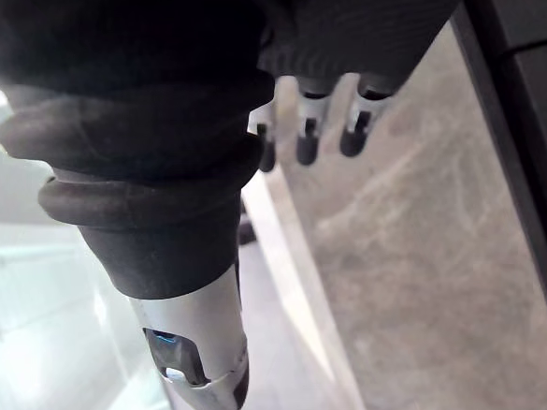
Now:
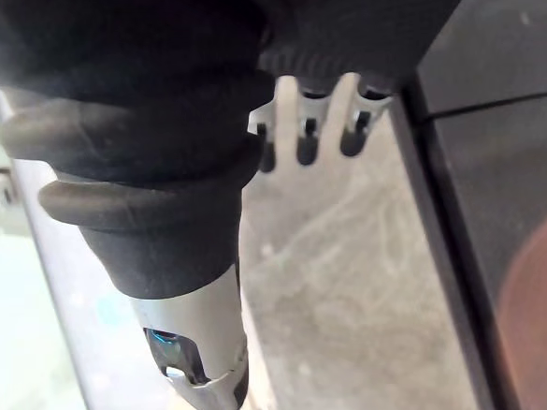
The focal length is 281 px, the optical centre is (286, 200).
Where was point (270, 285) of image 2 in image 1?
[336, 242]
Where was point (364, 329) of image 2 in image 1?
[439, 289]
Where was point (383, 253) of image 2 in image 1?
[459, 207]
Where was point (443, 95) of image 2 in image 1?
[525, 25]
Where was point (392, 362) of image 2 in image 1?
[471, 324]
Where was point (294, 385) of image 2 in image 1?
[365, 342]
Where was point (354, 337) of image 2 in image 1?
[428, 296]
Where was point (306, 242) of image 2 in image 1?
[371, 198]
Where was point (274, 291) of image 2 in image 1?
[340, 249]
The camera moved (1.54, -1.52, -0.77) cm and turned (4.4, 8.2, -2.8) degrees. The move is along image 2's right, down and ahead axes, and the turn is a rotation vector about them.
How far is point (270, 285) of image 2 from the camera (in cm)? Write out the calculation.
In image 1: (336, 242)
Lens distortion: small
Corrected for the turn = (336, 242) rotated by (-4.4, -8.2, 2.8) degrees = (293, 265)
Disparity in x = 293 - 270 = 23 px
Pixels from centre = 293 - 286 = 7 px
Depth = (focal length * move right - pixels from centre * move ahead) / disparity = (281 * 1.54 - 7 * (-0.77)) / 23 = (432.74 - (-5.39)) / 23 = 438.13 / 23 = 19.0 cm
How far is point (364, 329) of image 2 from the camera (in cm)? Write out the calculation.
In image 1: (439, 289)
Lens distortion: small
Corrected for the turn = (439, 289) rotated by (-4.4, -8.2, 2.8) degrees = (389, 313)
Disparity in x = 389 - 364 = 25 px
Pixels from centre = 389 - 286 = 103 px
Depth = (focal length * move right - pixels from centre * move ahead) / disparity = (281 * 1.54 - 103 * (-0.77)) / 25 = (432.74 - (-79.31)) / 25 = 512.05 / 25 = 20.5 cm
